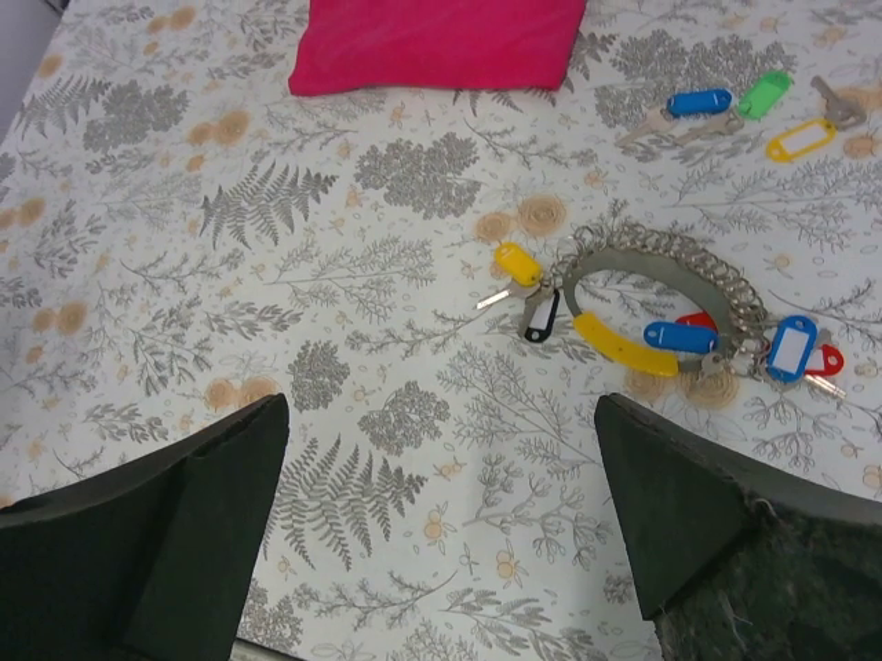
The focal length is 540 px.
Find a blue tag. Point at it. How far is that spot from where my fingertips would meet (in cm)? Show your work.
Where the fingertips would meet: pixel (443, 404), depth ≈ 14.9 cm
Blue tag: pixel (669, 336), depth ≈ 37.4 cm
Ahead = object depth - fingertip depth = 37.4 - 14.9 = 22.5 cm
Right of the fingertips ≈ 15.6 cm
Down from the fingertips ≈ -1.9 cm
Distance = sqrt(ahead^2 + right^2 + down^2) = sqrt(22.5^2 + 15.6^2 + (-1.9)^2) = 27.4 cm
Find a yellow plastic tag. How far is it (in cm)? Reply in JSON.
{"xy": [510, 255], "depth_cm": 43.4}
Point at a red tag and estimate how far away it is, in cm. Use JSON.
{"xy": [693, 320], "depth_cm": 38.2}
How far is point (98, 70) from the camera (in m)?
0.691
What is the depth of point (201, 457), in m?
0.097
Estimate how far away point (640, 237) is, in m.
0.414
